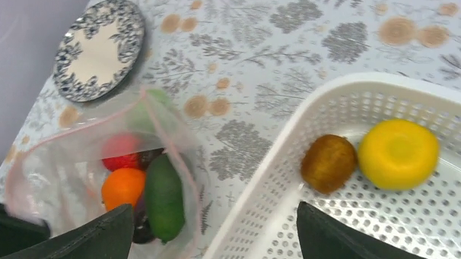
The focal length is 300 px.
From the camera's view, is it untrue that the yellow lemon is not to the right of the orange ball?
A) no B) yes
B) yes
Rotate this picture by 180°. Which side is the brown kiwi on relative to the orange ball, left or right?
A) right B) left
B) left
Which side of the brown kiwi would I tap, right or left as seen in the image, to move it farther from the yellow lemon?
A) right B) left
A) right
